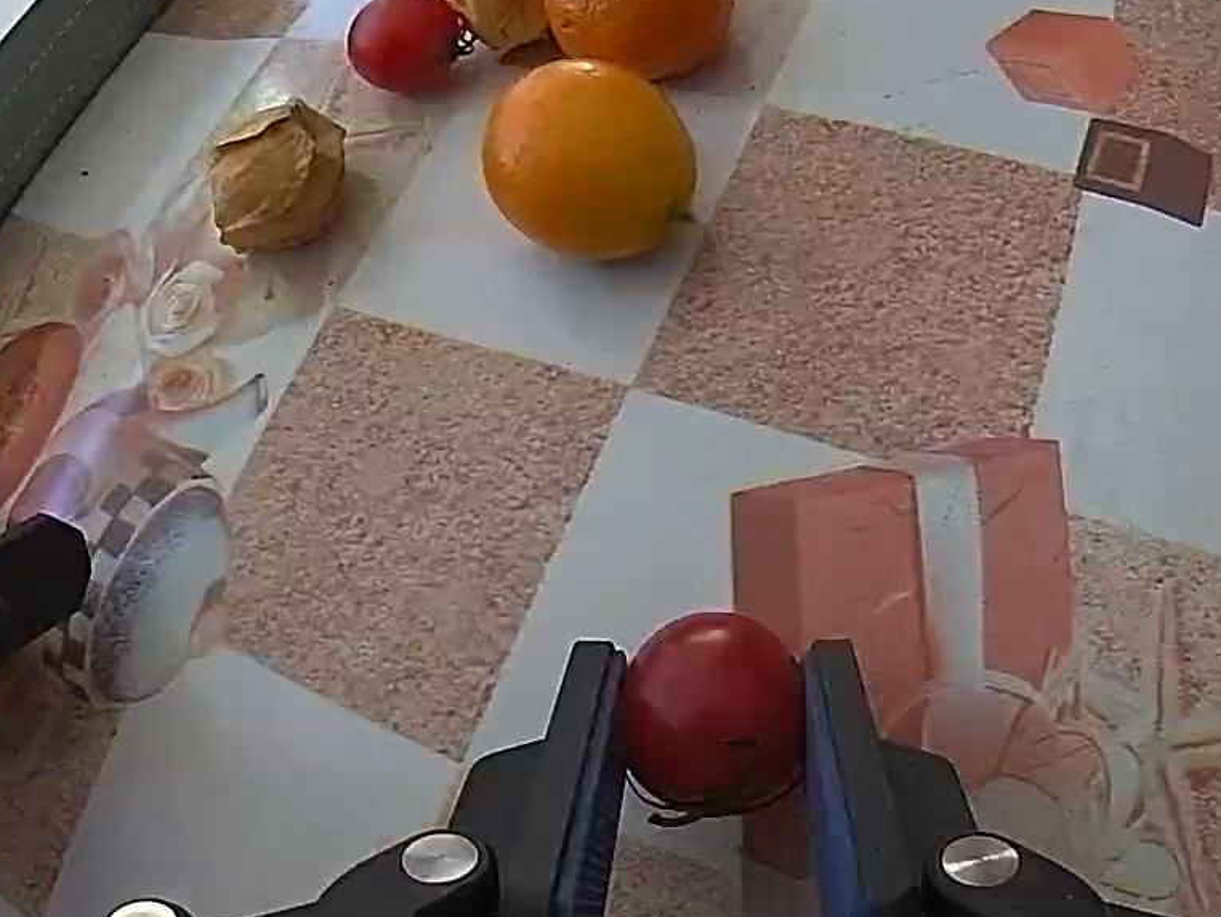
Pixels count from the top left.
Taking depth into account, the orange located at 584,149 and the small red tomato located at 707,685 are 8.8 cm apart.
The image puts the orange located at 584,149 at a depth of 15.3 cm.
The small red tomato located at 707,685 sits 10.7 cm from the camera.
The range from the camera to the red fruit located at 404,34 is 18.7 cm.
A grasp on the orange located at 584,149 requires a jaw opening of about 3.5 cm.
